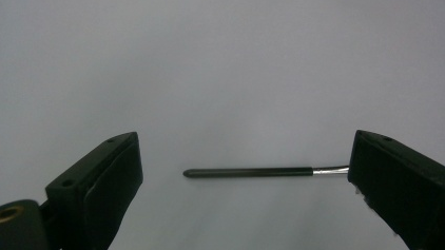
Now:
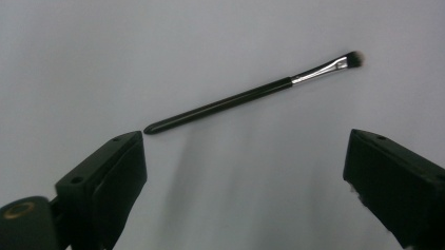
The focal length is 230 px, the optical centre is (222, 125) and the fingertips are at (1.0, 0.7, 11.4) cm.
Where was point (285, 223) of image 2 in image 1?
out of view
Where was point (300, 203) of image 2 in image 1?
out of view
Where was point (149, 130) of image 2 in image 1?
[187, 173]
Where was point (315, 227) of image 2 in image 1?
out of view
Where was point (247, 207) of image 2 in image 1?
out of view
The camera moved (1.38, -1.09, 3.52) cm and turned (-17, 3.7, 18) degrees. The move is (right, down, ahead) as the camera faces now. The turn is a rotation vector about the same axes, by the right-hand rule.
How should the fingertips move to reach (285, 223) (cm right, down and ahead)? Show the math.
In image 1: out of view, so can't triangulate
Depth by eye ≈ 15.5 cm
Right of the camera = (x - centre x) × depth / focal length = (285 - 222) × 15.5 / 230 = 4.2 cm
Down from the camera = (y - centre y) × depth / focal length = (223 - 125) × 15.5 / 230 = 6.6 cm
From the fingertips = (right, down, depth) - fingertips = (4.2, 6.6, 15.5) - (1.0, 0.7, 11.4) = (3.2, 5.9, 4.1) cm
Is that point where the fingertips would close? no
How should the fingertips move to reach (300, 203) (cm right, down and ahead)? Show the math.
In image 1: out of view, so can't triangulate
Depth by eye ≈ 15.6 cm
Right of the camera = (x - centre x) × depth / focal length = (300 - 222) × 15.6 / 230 = 5.3 cm
Down from the camera = (y - centre y) × depth / focal length = (203 - 125) × 15.6 / 230 = 5.3 cm
From the fingertips = (right, down, depth) - fingertips = (5.3, 5.3, 15.6) - (1.0, 0.7, 11.4) = (4.3, 4.6, 4.2) cm
Is that point where the fingertips would close? no
